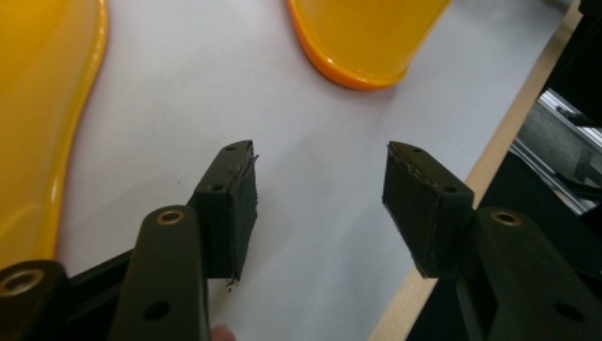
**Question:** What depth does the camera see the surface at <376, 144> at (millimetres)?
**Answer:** 167

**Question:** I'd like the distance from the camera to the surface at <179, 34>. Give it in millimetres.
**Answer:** 159

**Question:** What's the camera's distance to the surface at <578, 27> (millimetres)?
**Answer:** 303

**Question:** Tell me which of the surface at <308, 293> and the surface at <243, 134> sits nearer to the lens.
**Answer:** surface at <308, 293>

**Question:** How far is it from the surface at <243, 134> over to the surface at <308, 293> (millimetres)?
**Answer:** 77

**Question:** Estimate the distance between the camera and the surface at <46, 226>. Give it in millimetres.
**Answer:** 106

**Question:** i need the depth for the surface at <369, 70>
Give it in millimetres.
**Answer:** 169

